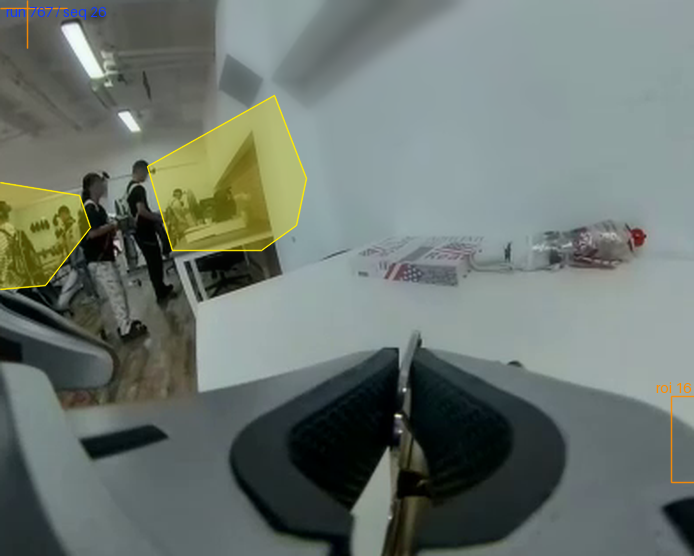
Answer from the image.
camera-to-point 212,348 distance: 42.2 cm
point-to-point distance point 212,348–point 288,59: 100.9 cm
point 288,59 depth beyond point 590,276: 50.7 cm
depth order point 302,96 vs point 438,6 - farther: point 302,96
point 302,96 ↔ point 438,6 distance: 81.1 cm
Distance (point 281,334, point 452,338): 25.6 cm
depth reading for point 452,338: 30.8 cm
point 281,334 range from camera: 42.7 cm
